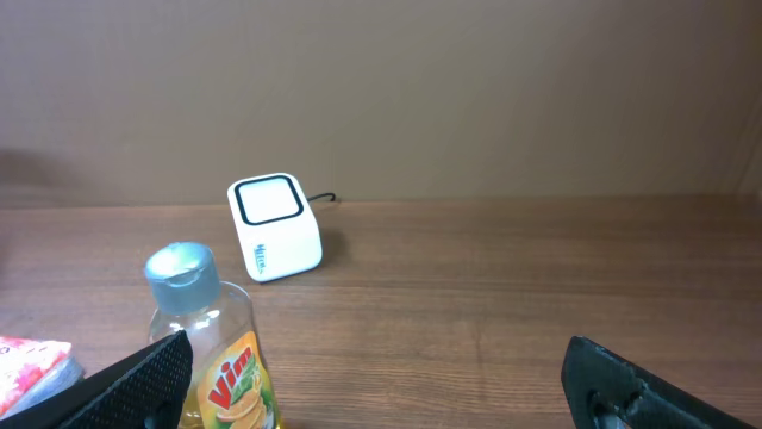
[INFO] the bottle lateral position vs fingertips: left by 8.5 cm
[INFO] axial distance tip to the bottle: 8.2 cm
